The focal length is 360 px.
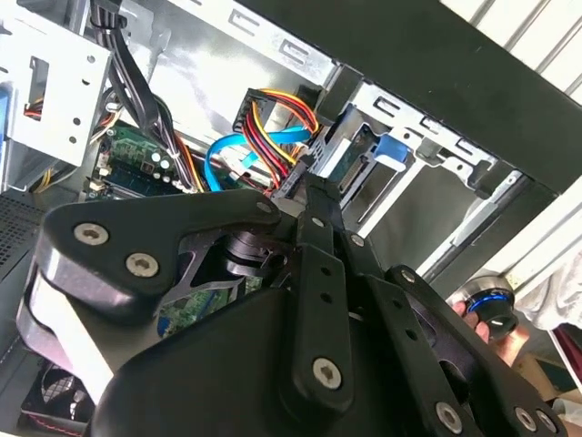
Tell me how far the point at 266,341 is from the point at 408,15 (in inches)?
5.03

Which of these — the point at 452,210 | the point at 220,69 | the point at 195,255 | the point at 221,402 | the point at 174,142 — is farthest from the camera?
the point at 220,69

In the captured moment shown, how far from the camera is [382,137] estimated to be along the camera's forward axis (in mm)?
181

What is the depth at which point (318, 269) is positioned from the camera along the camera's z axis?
9.0 centimetres

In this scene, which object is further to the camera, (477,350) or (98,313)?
(477,350)

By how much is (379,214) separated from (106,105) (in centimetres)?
21.6

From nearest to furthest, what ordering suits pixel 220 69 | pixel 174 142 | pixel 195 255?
pixel 195 255 → pixel 174 142 → pixel 220 69

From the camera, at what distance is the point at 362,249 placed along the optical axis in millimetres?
124

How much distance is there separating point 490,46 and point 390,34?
41 mm

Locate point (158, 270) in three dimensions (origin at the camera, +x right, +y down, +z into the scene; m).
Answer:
(-0.026, 0.011, 0.072)

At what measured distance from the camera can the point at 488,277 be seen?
0.450m

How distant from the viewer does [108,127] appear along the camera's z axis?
303 millimetres

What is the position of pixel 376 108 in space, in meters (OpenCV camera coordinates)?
(0.038, -0.048, 0.159)

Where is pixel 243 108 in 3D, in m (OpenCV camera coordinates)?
(-0.023, -0.053, 0.178)

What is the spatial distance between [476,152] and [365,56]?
74mm

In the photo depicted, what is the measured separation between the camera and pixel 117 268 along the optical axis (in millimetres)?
67

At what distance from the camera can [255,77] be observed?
1.026 ft

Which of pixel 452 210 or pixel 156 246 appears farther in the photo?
pixel 452 210

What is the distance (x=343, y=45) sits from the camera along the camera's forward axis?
140 millimetres

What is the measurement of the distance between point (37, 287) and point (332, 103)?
0.127m

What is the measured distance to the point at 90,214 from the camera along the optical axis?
7.5 centimetres

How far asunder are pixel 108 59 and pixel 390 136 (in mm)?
132
